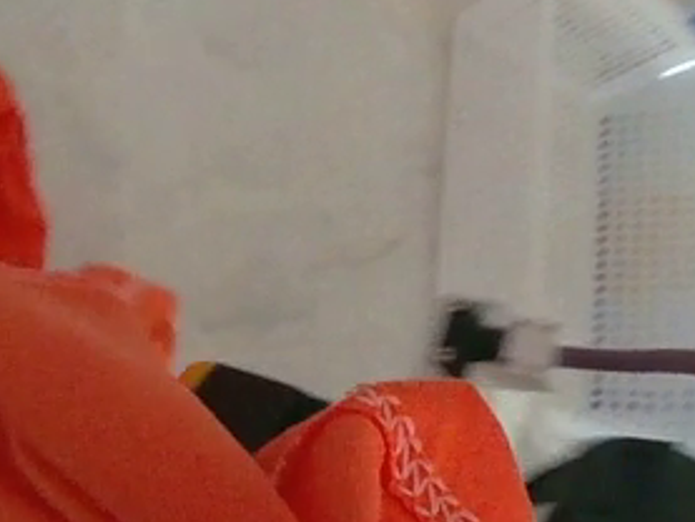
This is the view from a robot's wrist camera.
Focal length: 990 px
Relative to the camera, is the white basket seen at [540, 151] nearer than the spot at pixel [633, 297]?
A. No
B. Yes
B
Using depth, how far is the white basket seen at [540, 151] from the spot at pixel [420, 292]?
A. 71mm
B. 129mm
B
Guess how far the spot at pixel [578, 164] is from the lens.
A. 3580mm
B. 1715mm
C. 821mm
C
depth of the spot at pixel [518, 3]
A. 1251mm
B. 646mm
B
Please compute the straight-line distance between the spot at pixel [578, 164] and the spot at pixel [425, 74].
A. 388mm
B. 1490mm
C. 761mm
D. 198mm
D
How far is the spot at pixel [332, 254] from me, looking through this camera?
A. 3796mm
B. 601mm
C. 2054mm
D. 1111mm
B
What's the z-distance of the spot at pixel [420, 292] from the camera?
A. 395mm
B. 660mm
B
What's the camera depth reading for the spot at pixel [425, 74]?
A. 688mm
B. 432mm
A
